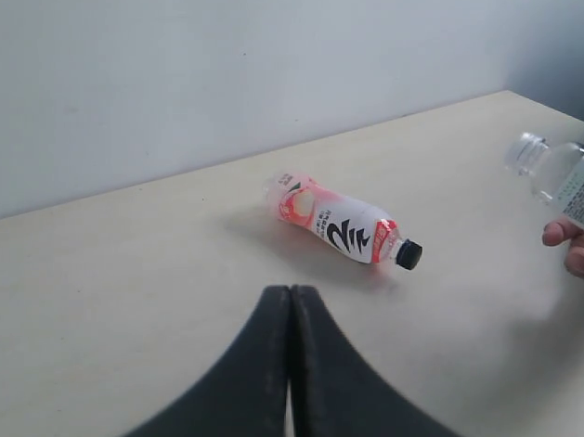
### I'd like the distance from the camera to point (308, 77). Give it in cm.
It's 70.4 centimetres away.

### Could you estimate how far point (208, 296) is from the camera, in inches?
That's 19.4 inches.

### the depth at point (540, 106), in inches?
Point (540, 106) sits about 36.2 inches away.

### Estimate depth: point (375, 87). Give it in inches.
Around 31.0 inches.

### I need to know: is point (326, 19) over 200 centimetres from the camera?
No

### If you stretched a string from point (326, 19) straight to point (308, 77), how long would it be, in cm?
Around 8.7 centimetres.

